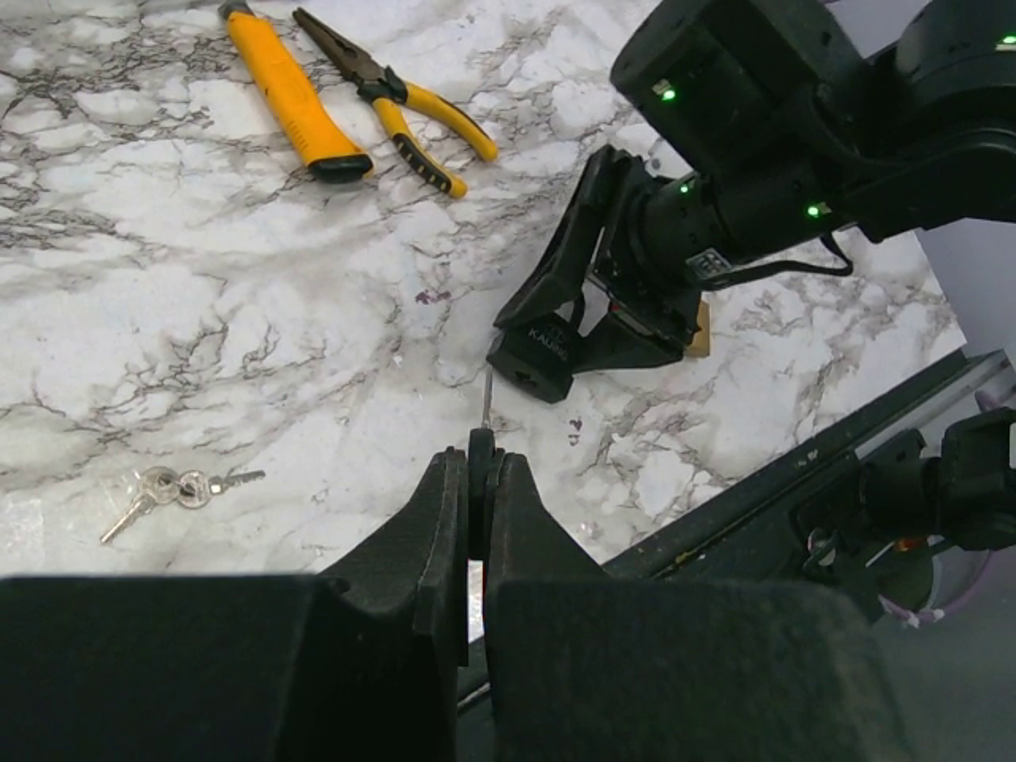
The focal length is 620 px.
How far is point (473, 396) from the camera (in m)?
0.406
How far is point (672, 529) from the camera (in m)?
0.451
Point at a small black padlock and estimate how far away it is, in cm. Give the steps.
Position in the image: (534, 353)
Opposite edges: (521, 387), (556, 316)
Size in pixels = √((556 − 521)² + (387 − 316)²) = 79 px
True size ≈ 5.1 cm
Depth = focal length × true size / size in pixels = 620 × 5.1 / 79 = 40.0 cm
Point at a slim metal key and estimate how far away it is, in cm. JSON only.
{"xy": [156, 488], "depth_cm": 31.6}
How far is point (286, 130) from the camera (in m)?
0.382
